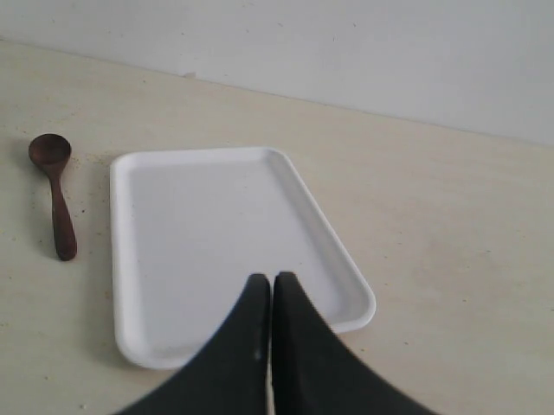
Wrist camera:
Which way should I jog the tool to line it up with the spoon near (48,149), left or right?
Left, no doubt.
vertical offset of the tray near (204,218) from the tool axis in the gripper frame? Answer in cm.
The up/down offset of the tray near (204,218) from the tool axis, in the end effector's frame, is 9.9 cm down.
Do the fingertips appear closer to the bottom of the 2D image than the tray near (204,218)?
Yes.
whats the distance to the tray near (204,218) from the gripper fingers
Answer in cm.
30.2 cm.
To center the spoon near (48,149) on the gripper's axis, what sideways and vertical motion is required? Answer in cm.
Move the gripper 23.2 cm to the left and 4.5 cm down.
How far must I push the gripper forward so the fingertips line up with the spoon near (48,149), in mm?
I'd say 337 mm.
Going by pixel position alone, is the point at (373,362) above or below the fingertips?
In the 2D image, the point at (373,362) is below the fingertips.
